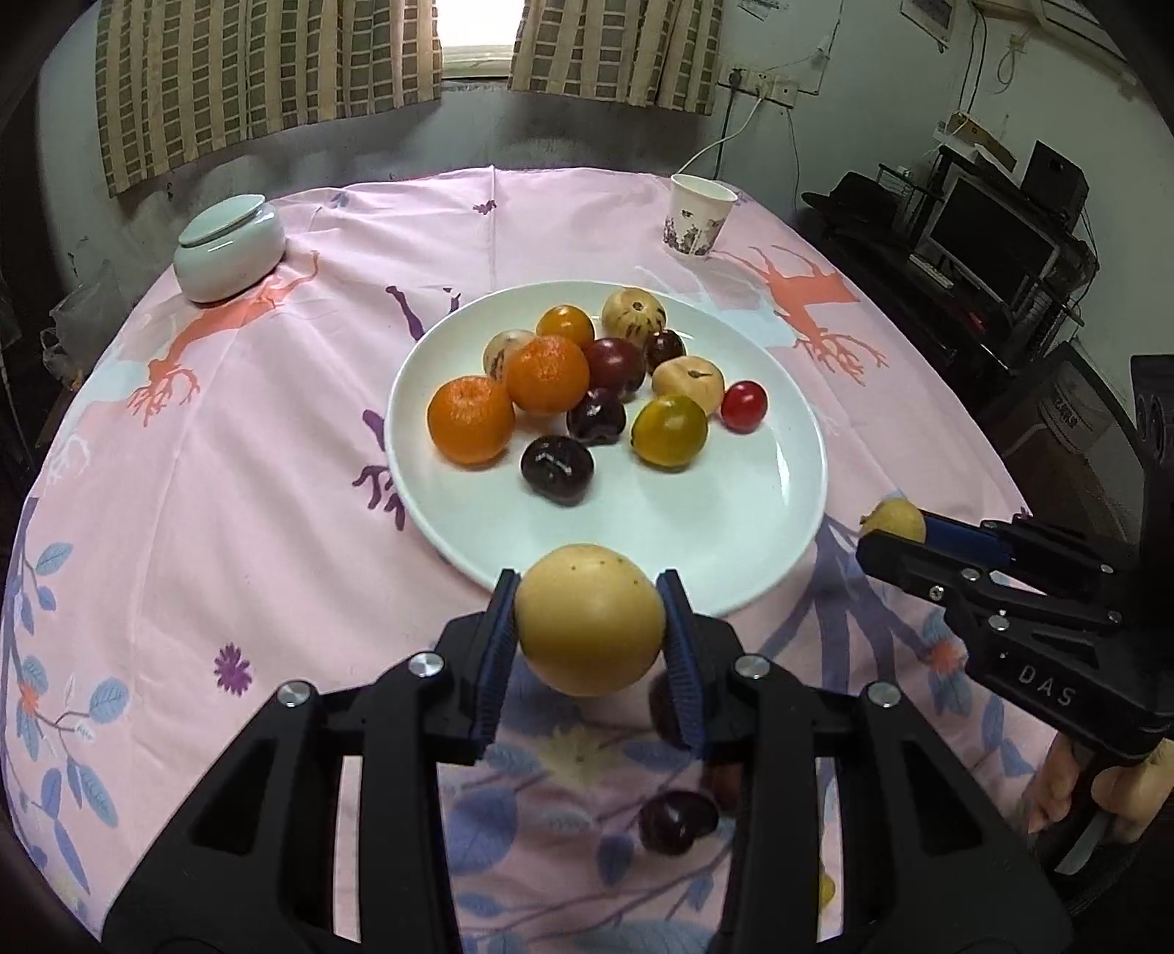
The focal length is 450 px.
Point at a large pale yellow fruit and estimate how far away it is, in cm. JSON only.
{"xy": [588, 621], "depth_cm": 9.2}
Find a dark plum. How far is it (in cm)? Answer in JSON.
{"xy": [676, 821], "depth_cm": 13.1}
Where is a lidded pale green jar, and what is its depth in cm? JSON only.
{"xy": [229, 245], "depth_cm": 30.0}
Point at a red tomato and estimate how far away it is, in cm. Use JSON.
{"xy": [743, 406], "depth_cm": 26.9}
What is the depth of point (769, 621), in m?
0.21
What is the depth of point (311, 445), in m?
0.24
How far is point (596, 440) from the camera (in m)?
0.27
